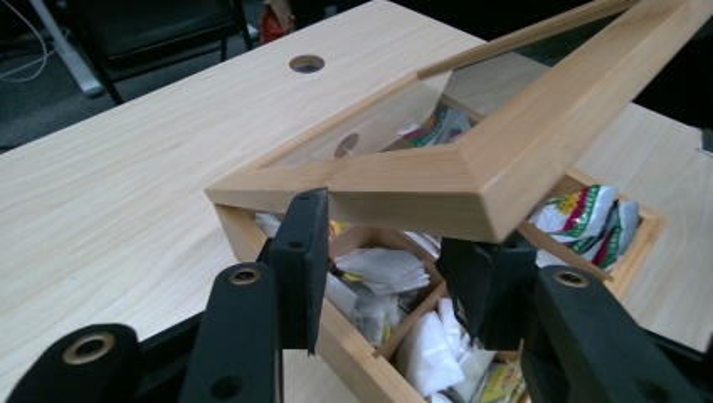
Distance of point (78, 316) from the lens? [centimeters]
Answer: approximately 27.7 cm
Find which of point (276, 291) and point (157, 116) lies farther from the camera.
Answer: point (157, 116)
Determine the distance from point (138, 286) to point (276, 291). [centimeters]
Answer: approximately 28.2 cm
Find the distance between point (138, 286) and the camera. [centimeters]
Answer: approximately 29.4 cm
How far away from the viewer does point (513, 313) sit? [centimeters]
Answer: approximately 7.8 cm
is point (58, 126) behind point (451, 44) depth-wise
(yes/no)
Answer: yes
